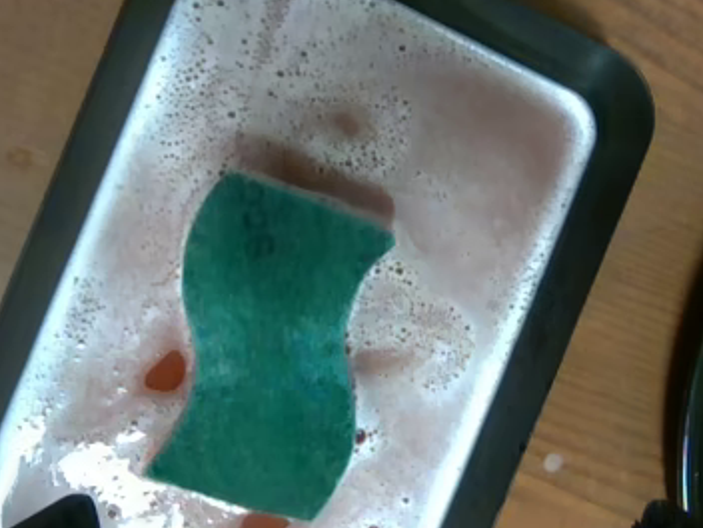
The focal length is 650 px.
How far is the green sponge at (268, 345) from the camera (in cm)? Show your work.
Physical size ≈ 11.9 cm
Edges: (237, 505), (299, 193)
Size in pixels = sqrt((299 - 237)^2 + (505 - 193)^2) = 318 px
Depth = focal length * physical size / size in pixels = 650 * 11.9 / 318 = 24.3 cm
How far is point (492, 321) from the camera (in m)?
0.272
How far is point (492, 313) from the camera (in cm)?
27.2
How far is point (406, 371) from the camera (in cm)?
26.7
